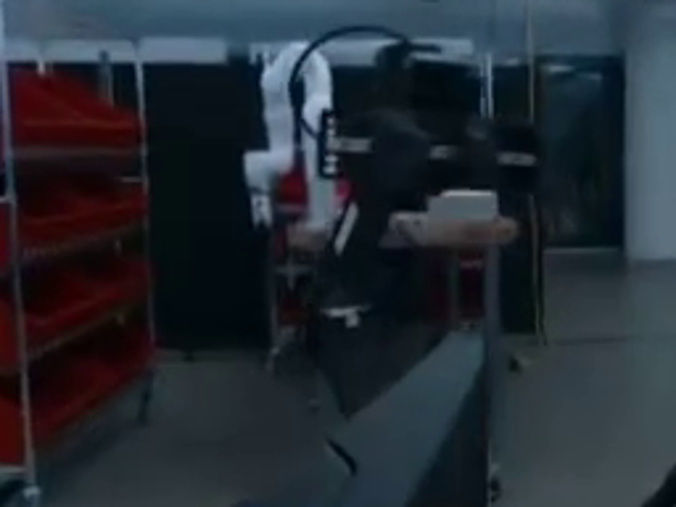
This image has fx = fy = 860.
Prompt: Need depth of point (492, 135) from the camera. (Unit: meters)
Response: Point (492, 135) sits about 0.675 meters away.

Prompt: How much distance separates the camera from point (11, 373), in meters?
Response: Depth: 3.060 meters.

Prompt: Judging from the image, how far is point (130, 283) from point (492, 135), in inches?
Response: My estimate is 128.6 inches.

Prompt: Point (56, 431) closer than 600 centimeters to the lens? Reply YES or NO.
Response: YES

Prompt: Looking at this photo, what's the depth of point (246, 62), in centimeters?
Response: Roughly 466.6 centimeters from the viewpoint.

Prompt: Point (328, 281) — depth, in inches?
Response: Approximately 40.7 inches.

